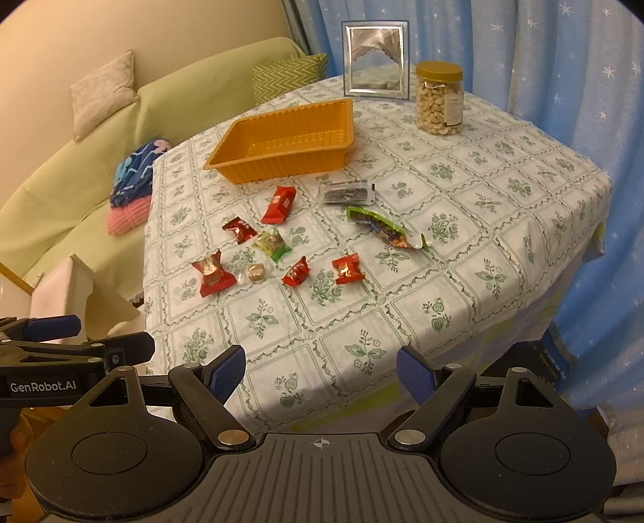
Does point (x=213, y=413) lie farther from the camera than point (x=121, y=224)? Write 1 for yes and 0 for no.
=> 0
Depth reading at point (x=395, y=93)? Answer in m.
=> ~0.630 metres
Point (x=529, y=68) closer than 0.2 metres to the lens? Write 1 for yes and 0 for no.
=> 0
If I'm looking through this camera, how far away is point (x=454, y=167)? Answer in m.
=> ~0.451 metres
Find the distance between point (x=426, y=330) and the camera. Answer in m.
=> ~0.301 metres
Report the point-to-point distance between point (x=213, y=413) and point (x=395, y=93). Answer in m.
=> ~0.777 metres
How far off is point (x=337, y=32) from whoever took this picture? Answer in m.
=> ~1.085 metres
